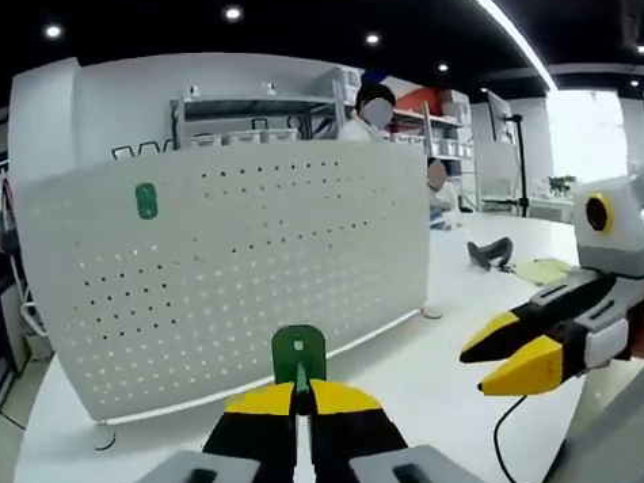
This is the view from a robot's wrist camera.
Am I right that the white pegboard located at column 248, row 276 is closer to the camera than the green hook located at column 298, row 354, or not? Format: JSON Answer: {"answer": false}
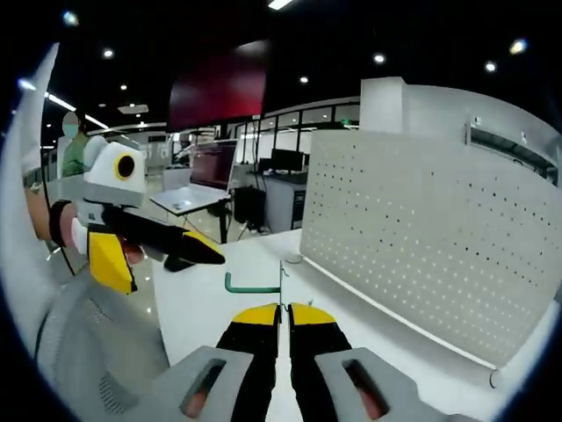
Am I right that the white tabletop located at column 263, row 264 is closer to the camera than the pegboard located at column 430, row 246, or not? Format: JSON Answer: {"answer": false}
